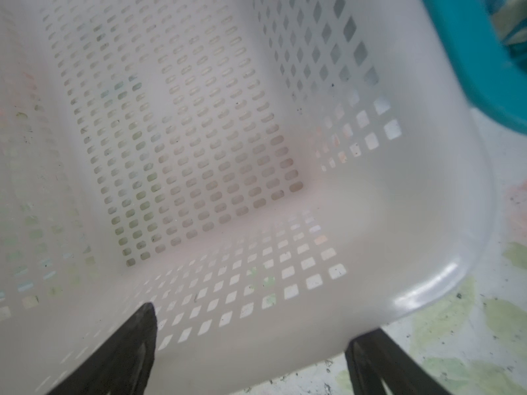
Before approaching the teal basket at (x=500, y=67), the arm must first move 3.1 inches to the right and 3.5 inches up.
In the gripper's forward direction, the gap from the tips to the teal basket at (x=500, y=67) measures 0.6 inches.
